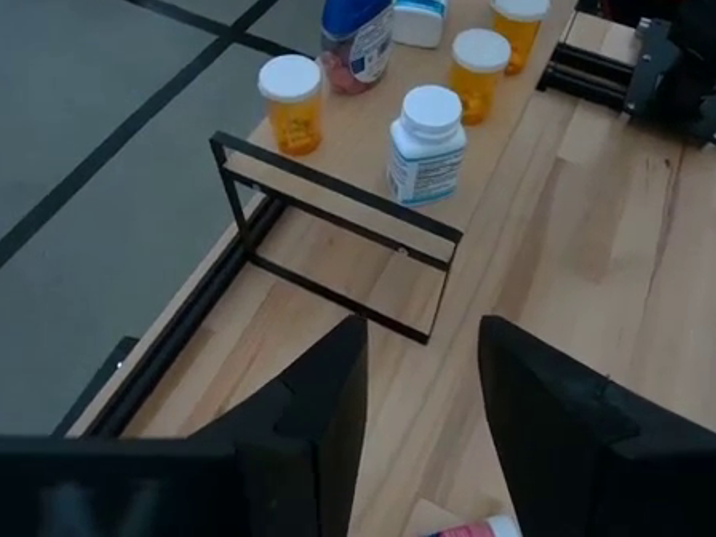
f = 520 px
Projected onto the approach axis, the distance from the fingertips to the white bottle at (429, 135) comes to 24.8 centimetres.
